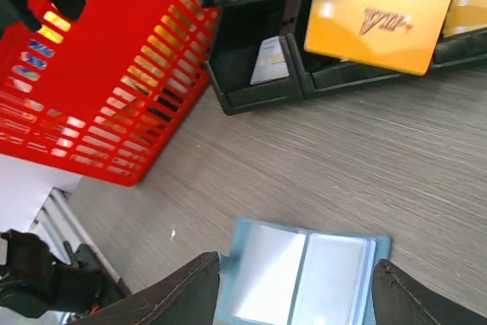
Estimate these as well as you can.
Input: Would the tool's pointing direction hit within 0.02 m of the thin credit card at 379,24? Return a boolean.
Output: false
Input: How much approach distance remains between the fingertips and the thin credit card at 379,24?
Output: Still 17.1 cm.
